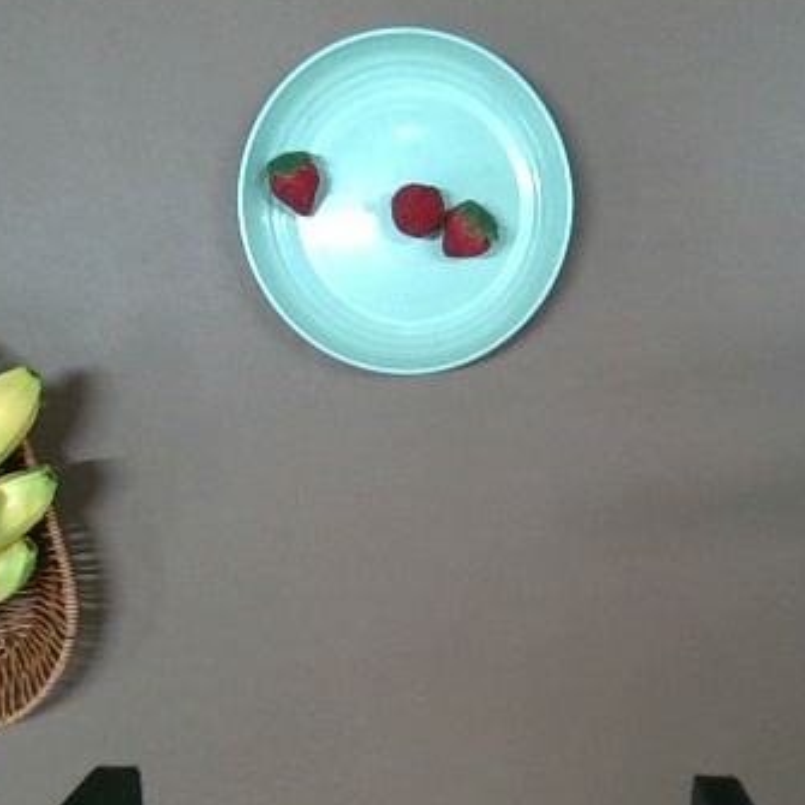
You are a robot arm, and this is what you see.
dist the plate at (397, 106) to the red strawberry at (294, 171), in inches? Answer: 3.0 in
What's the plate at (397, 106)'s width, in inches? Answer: 7.9 in
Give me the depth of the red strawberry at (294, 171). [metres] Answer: 0.544 m
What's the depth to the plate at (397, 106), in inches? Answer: 22.1 in
